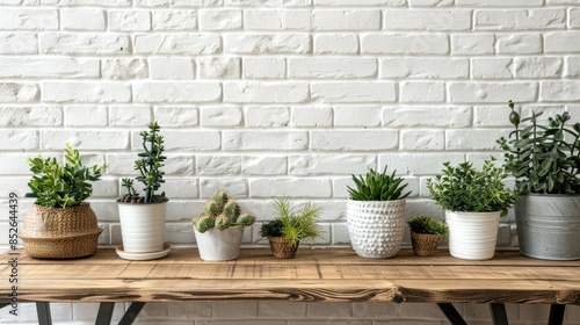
> What is the real-world size of the potted plant at pixel (145, 203) at its longest? A rough figure will do.
1 foot
